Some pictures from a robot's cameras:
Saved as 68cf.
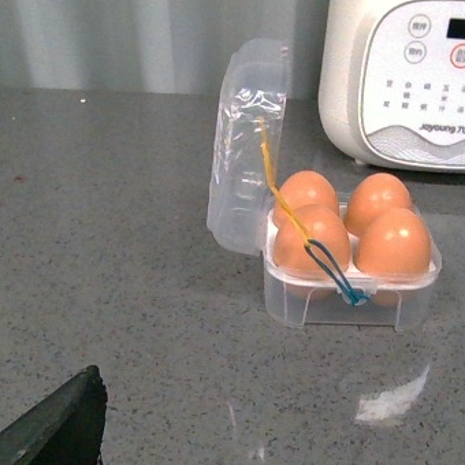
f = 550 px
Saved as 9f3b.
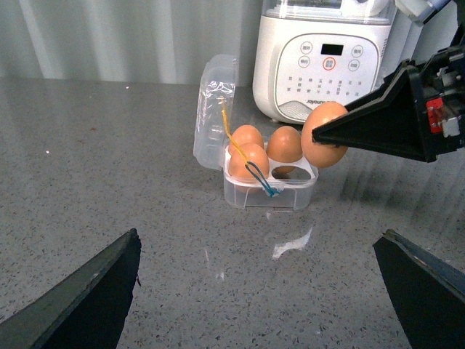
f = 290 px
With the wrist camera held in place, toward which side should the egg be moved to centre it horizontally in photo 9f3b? left
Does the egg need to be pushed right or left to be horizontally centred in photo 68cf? left
